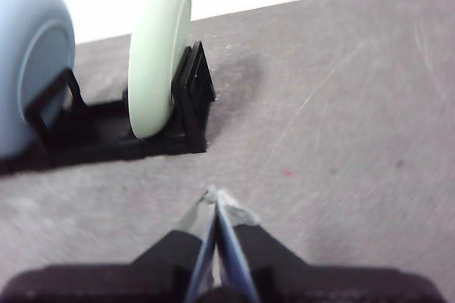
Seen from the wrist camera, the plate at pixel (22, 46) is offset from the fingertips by 18 centimetres to the left.
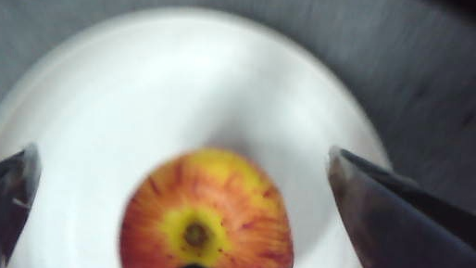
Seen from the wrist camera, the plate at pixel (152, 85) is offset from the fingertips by 2 centimetres to the left.
